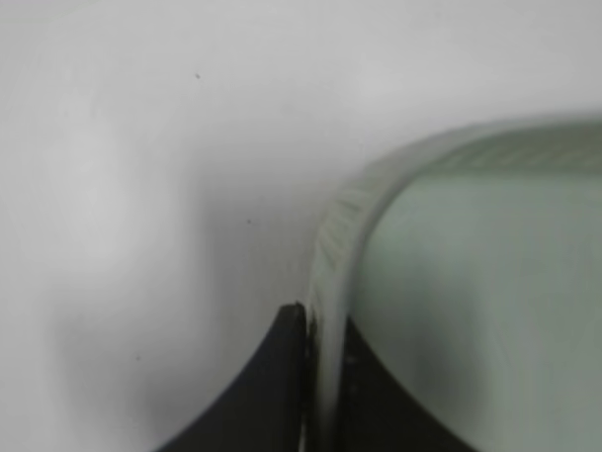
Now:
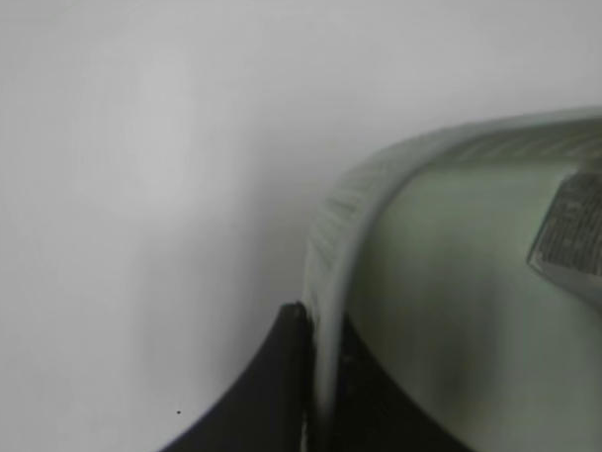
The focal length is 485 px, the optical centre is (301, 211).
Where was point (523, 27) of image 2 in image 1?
[502, 53]
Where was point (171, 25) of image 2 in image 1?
[46, 117]
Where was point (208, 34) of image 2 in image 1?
[99, 121]
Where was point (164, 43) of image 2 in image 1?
[40, 142]
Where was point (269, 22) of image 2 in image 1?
[179, 94]
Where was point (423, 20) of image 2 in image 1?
[378, 62]
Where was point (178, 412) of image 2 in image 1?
out of view
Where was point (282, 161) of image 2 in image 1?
[225, 267]
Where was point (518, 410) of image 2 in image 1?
out of view
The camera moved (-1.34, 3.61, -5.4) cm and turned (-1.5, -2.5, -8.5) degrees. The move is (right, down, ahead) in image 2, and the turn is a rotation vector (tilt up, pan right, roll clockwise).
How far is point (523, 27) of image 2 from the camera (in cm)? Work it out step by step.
Match in image 1: (502, 53)
Lens distortion: small
Without the rotation = (502, 53) rotated by (1.5, 2.5, 8.5) degrees = (552, 70)
Parallax in y = 70 - 27 = 43 px
Pixels from centre = 70 - 211 = -141 px
Depth = (focal length * move down - pixels from centre * move ahead) / parallax = (485 * 3.61 - (-141) * (-5.4)) / 43 = (1750.85 - 761.4) / 43 = 989.45 / 43 = 23.0 cm
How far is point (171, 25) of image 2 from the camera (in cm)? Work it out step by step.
Match in image 1: (46, 117)
Lens distortion: small
Without the rotation = (46, 117) rotated by (1.5, 2.5, 8.5) degrees = (88, 71)
Parallax in x = 88 - 171 = -83 px
Pixels from centre = 88 - 301 = -213 px
Depth = (focal length * move right - pixels from centre * move ahead) / parallax = (485 * (-1.34) - (-213) * (-5.4)) / (-83) = (-649.9 - 1150.2) / (-83) = -1800.1 / (-83) = 21.7 cm
